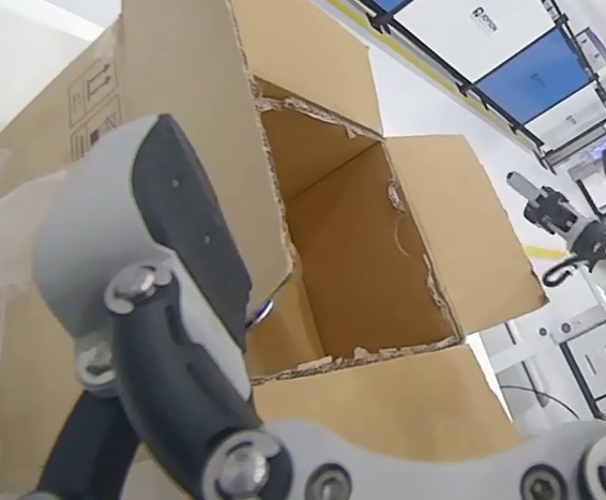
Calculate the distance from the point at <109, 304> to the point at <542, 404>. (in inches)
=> The straight-line distance between the point at <109, 304> and the point at <542, 404> is 105.3 inches.
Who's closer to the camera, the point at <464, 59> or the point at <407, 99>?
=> Of the point at <464, 59> and the point at <407, 99>, the lower depth value goes to the point at <407, 99>.
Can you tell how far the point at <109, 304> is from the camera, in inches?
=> The point at <109, 304> lies at roughly 3.4 inches from the camera.
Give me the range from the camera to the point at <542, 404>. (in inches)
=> The distance from the camera to the point at <542, 404> comes out to 94.4 inches.
